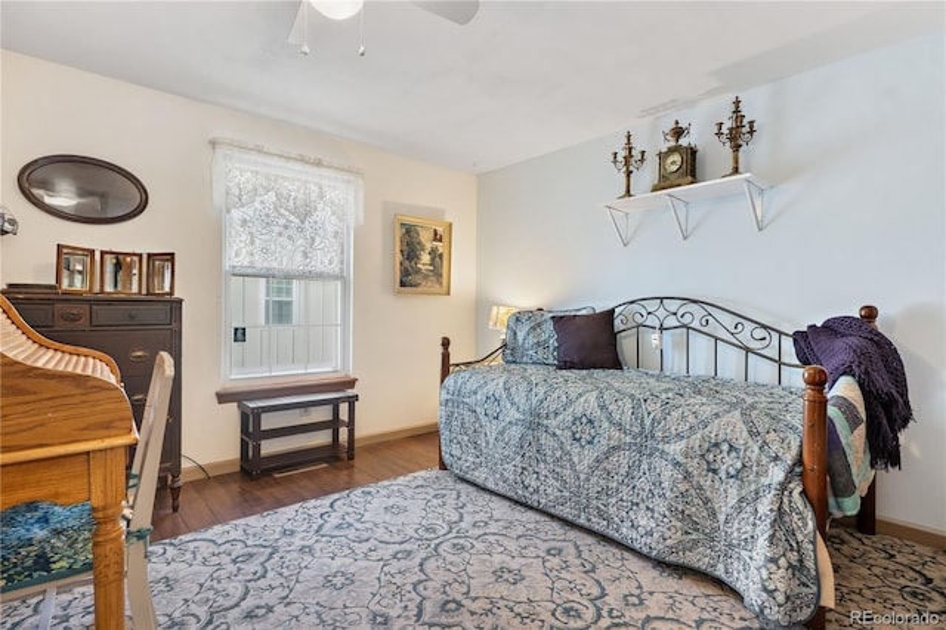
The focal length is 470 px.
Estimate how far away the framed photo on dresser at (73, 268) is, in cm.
252.1
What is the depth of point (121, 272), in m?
2.66
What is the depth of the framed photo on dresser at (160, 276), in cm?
275.0
